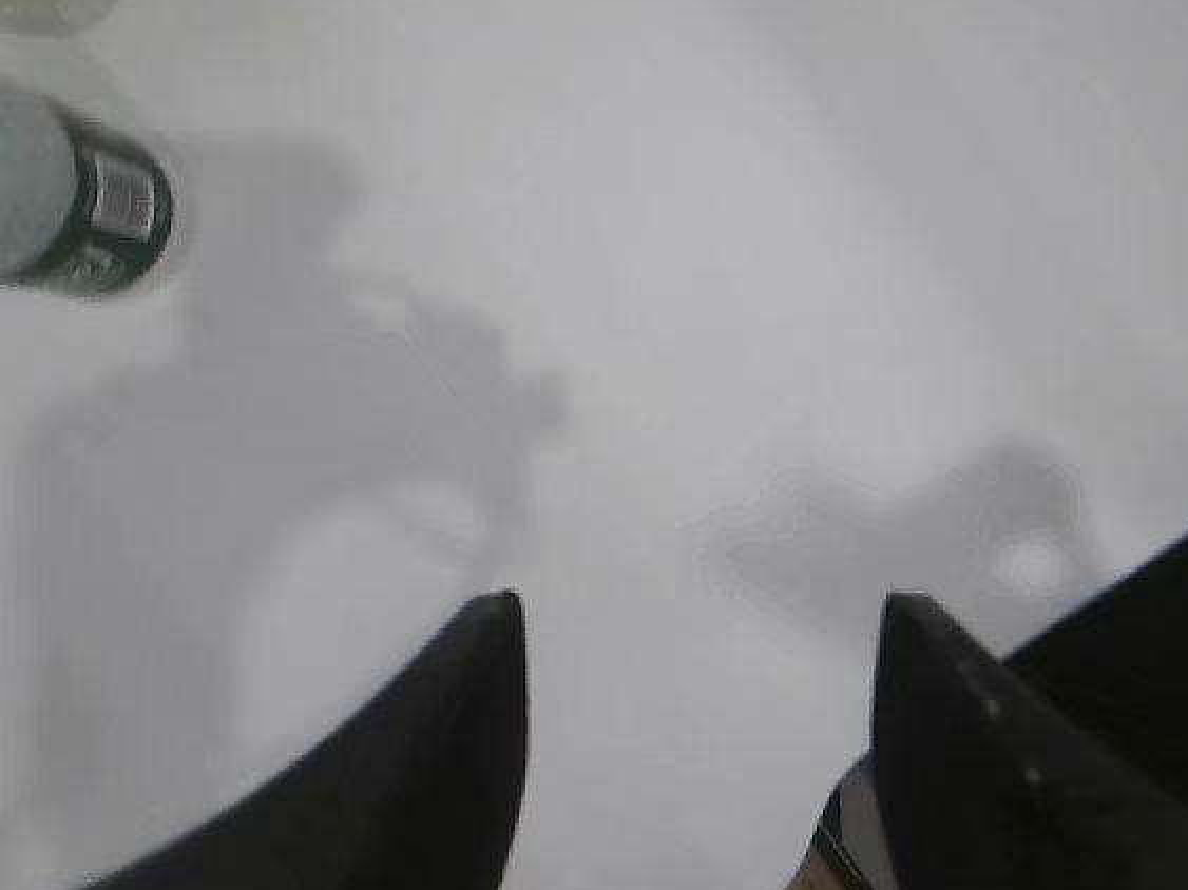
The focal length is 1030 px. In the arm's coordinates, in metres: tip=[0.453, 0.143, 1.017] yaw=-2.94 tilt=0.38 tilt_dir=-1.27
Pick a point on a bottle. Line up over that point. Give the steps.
Bottle: pixel (87, 199)
Spot straight below the gripper: (713, 488)
Offset right in the image ≈ -0.178 m
Offset up in the image ≈ 0.086 m
Image right, in the arm's axes = (cos(yaw), sin(yaw)) = (cos(-2.94), sin(-2.94)) = (-0.980, -0.200)
Image up, in the arm's axes = (-sin(yaw), cos(yaw)) = (0.200, -0.980)
Move = offset right × image right + offset up × image up = -0.178 × (-0.980, -0.200) + 0.086 × (0.200, -0.980) = (0.192, -0.049) m
Goal = tip + move = (0.453, 0.143) + (0.192, -0.049) = (0.645, 0.094) m
Length of the move = √(0.192² + (-0.049)²) = 0.198 m
Lined up to begin with (within 0.02 m)? 0.198 ≥ 0.02, so no
